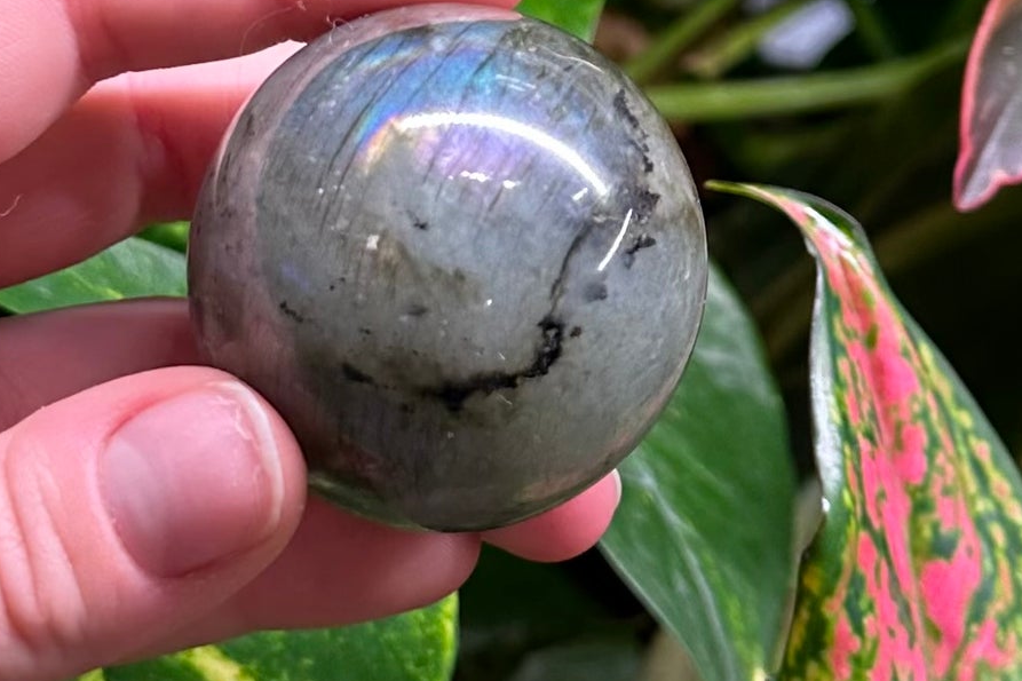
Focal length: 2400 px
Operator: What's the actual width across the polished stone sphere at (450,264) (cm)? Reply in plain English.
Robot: Just about 4.5 cm.
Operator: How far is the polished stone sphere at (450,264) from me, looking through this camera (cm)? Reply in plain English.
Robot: That's 20.3 cm.
